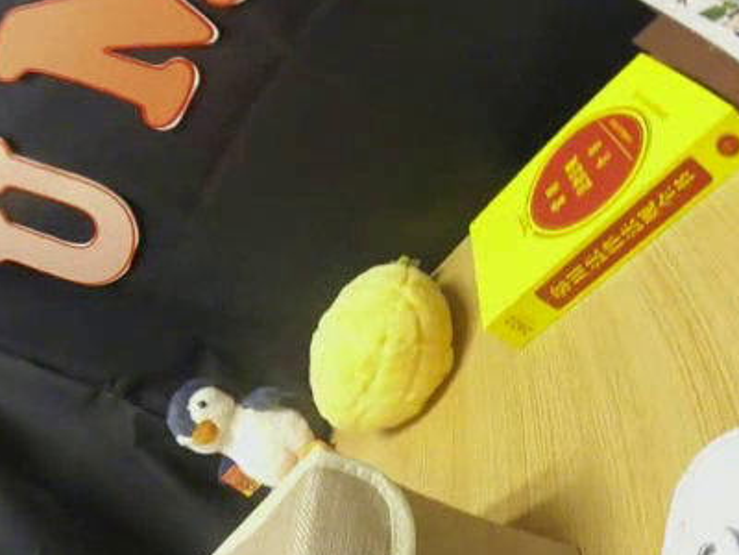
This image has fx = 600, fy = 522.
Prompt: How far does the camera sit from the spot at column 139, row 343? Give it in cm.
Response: That's 102.1 cm.

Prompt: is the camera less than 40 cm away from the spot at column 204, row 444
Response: No

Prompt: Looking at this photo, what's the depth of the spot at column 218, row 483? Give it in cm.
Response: I'd say 107.8 cm.

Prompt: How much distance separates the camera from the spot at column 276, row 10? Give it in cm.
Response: It's 63.6 cm away.

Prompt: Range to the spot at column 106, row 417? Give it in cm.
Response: I'd estimate 107.2 cm.

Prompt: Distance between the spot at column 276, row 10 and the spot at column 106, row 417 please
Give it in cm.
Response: It comes to 88.9 cm.

